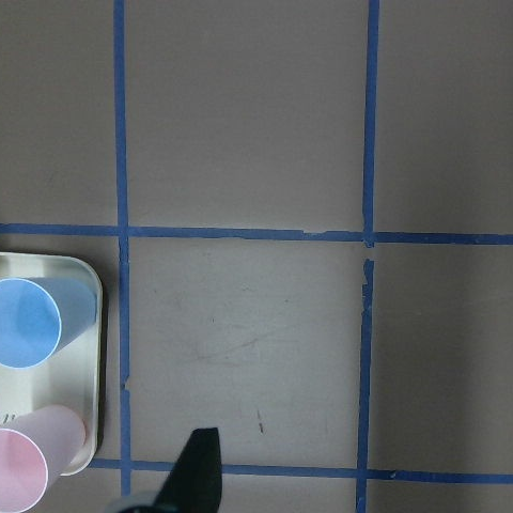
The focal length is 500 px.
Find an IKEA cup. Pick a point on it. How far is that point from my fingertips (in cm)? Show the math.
Where the fingertips would meet: at (368, 436), depth ≈ 16.0 cm
IKEA cup: at (35, 315), depth ≈ 47.0 cm
Ahead = object depth − fingertip depth = 47.0 − 16.0 = 31.0 cm
Right of the fingertips ≈ -29.2 cm
Down from the fingertips ≈ -0.3 cm
Distance = √(ahead² + right² + down²) = √(31.0² + (-29.2)² + (-0.3)²) = 42.6 cm
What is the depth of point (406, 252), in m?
0.478
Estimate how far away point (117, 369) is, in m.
0.498
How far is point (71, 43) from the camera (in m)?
0.470
